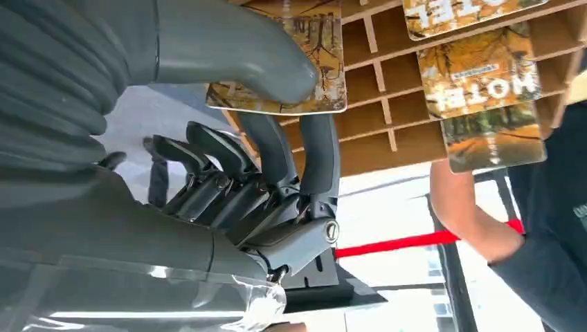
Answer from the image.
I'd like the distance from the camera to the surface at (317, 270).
Roughly 0.816 metres.
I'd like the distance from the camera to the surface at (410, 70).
Roughly 0.155 metres.
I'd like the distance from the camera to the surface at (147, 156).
Roughly 2.298 metres.
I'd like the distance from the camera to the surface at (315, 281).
Roughly 0.793 metres.
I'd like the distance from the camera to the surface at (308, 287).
Roughly 0.777 metres.
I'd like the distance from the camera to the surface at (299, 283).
Roughly 0.771 metres.
